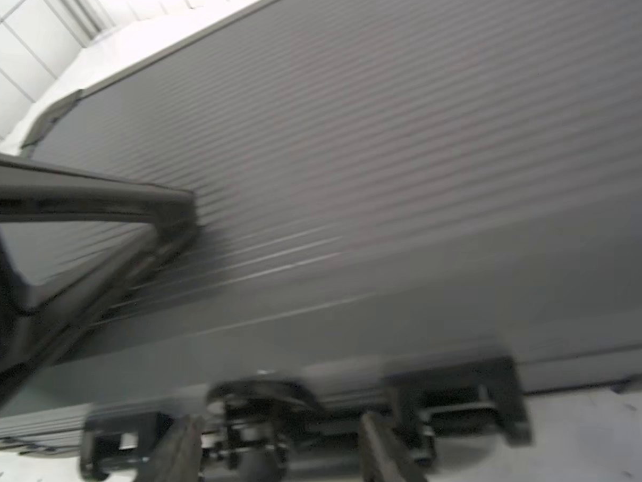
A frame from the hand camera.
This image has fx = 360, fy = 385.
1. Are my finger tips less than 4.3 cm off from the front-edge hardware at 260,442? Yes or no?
yes
